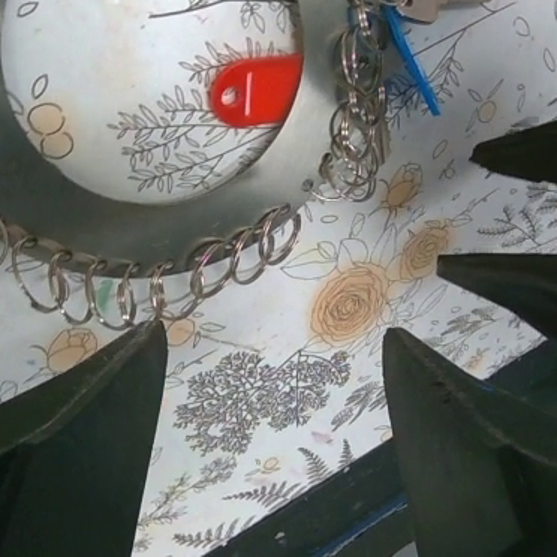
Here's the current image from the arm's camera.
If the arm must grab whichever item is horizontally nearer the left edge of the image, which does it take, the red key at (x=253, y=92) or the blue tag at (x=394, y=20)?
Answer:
the red key
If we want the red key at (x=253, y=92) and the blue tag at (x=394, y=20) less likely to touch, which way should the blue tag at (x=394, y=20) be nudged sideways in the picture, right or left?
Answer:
right
